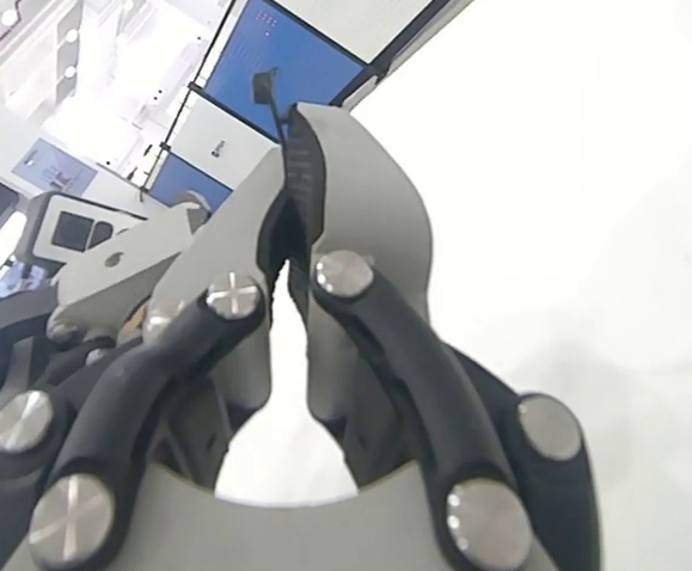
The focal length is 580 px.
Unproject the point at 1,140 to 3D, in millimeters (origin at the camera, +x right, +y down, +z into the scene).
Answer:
(-3402, -1436, 4871)

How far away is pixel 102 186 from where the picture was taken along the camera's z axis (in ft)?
17.032

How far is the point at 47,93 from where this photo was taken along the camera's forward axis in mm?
7101

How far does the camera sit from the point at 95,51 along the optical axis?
6984mm

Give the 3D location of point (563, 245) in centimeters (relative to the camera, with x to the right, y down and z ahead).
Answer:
(10.1, -2.3, 26.2)

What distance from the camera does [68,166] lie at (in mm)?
5079

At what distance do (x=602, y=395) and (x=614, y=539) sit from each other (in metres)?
0.044

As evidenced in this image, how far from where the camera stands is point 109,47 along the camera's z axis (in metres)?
7.064

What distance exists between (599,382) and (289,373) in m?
0.305

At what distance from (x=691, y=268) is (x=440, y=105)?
0.313 m

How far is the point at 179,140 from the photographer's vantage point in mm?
4408

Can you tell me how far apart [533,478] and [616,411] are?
0.144 metres

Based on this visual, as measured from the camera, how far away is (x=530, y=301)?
0.264 metres

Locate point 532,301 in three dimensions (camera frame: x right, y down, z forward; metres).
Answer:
(0.085, 0.003, 0.263)

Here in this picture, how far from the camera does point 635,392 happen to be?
19.9 cm

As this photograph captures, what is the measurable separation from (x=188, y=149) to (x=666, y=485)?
4770mm

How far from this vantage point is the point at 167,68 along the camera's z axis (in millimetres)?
7384
